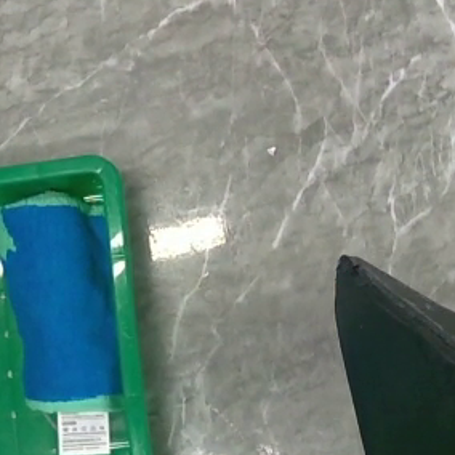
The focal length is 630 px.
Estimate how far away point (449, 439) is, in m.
0.09
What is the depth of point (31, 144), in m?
0.45
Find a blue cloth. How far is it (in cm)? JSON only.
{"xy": [53, 244], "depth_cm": 38.6}
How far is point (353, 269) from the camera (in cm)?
13.8
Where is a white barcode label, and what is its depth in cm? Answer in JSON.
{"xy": [80, 431], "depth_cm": 36.9}
